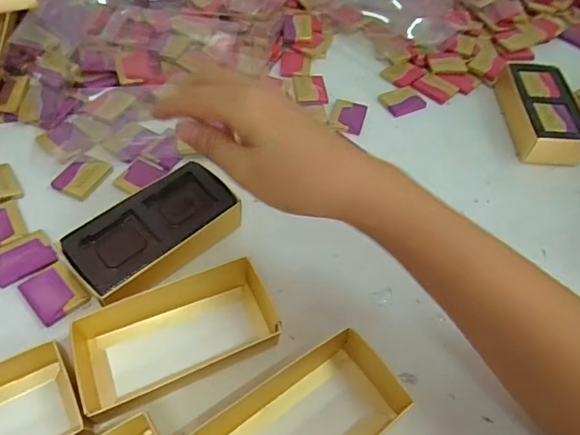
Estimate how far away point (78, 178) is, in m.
0.369
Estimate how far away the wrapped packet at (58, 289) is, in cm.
30.8
